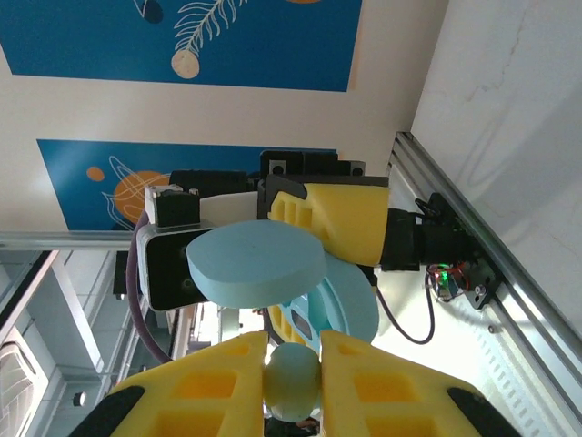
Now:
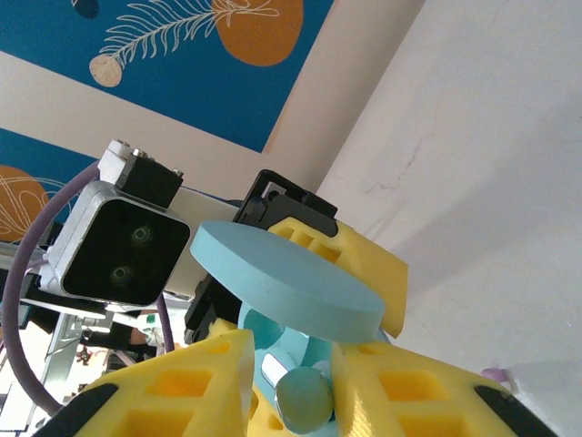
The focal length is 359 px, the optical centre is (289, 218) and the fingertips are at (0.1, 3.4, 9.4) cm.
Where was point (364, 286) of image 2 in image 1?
[318, 242]
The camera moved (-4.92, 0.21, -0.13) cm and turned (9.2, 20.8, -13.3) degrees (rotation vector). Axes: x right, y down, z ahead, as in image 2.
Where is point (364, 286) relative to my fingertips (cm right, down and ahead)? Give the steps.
Same point in image 1: (318, 242)
Lens distortion: small
Corrected for the turn = (318, 242) rotated by (-9.2, -20.8, 13.3) degrees = (171, 294)
Disparity in x = 171 − 364 = -193 px
Pixels from centre = 171 − 289 = -118 px
Depth = (focal length × move right − pixels from centre × move ahead) ÷ disparity = (359 × (-4.92) − (-118) × (-0.13)) ÷ (-193) = (-1766.28 − 15.34) ÷ (-193) = -1781.62 ÷ (-193) = 9.2 cm
Right of the camera = (x − centre x) × depth ÷ focal length = (364 − 289) × 9.2 ÷ 359 = 1.9 cm
Down from the camera = (y − centre y) × depth ÷ focal length = (286 − 218) × 9.2 ÷ 359 = 1.7 cm
Offset = (right, down, depth) − fingertips = (1.9, 1.7, 9.2) − (0.1, 3.4, 9.4) = (1.8, -1.7, -0.2) cm
Between the fingers? maybe
